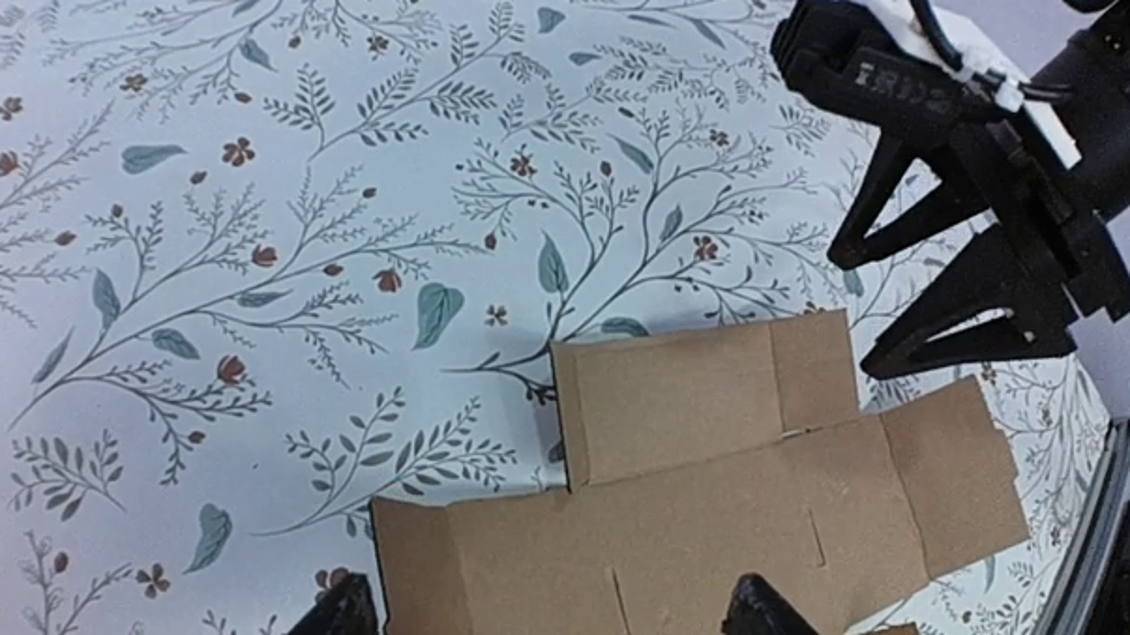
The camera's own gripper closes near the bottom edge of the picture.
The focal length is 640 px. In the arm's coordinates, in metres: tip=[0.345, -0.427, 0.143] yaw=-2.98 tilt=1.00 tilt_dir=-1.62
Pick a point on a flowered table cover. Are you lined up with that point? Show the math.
Flowered table cover: at (308, 156)
Spot straight below the gripper: (431, 616)
Gap right in the image ≈ -0.077 m
Gap up in the image ≈ 0.197 m
Image right, in the arm's axes = (cos(yaw), sin(yaw)) = (cos(-2.98), sin(-2.98)) = (-0.987, -0.161)
Image up, in the arm's axes = (-sin(yaw), cos(yaw)) = (0.161, -0.987)
Move = gap right · image right + gap up · image up = -0.077 · (-0.987, -0.161) + 0.197 · (0.161, -0.987) = (0.108, -0.182) m
New position = tip + move = (0.345, -0.427) + (0.108, -0.182) = (0.453, -0.609) m
Length of the move = √(0.108² + (-0.182)²) = 0.212 m
Lined up (within 0.02 m)? 0.212 ≥ 0.02, so no
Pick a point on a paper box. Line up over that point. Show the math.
Paper box: at (553, 619)
Spot straight below the gripper: (431, 616)
Gap right in the image ≈ 0.047 m
Gap up in the image ≈ 0.000 m
Image right, in the arm's axes = (cos(yaw), sin(yaw)) = (cos(-2.98), sin(-2.98)) = (-0.987, -0.161)
Image up, in the arm's axes = (-sin(yaw), cos(yaw)) = (0.161, -0.987)
Move = gap right · image right + gap up · image up = 0.047 · (-0.987, -0.161) + 0.000 · (0.161, -0.987) = (-0.046, -0.008) m
New position = tip + move = (0.345, -0.427) + (-0.046, -0.008) = (0.299, -0.435) m
Length of the move = √((-0.046)² + (-0.008)²) = 0.047 m
Lined up before moving (within 0.02 m)? 0.047 ≥ 0.02, so no
